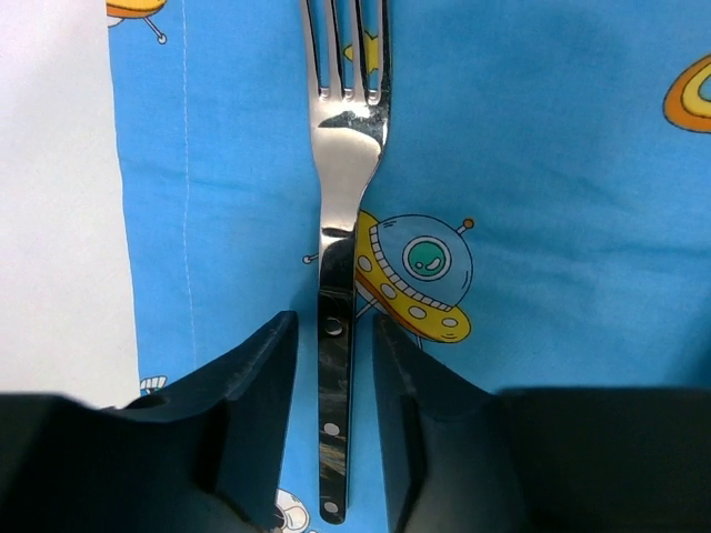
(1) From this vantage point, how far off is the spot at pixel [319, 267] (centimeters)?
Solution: 14.2 cm
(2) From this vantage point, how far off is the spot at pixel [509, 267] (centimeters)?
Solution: 12.6 cm
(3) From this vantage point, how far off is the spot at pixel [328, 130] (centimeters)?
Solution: 12.3 cm
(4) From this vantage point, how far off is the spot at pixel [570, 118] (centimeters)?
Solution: 10.7 cm
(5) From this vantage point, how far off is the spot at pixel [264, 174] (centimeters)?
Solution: 13.6 cm
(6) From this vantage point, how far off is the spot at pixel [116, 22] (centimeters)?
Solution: 13.0 cm
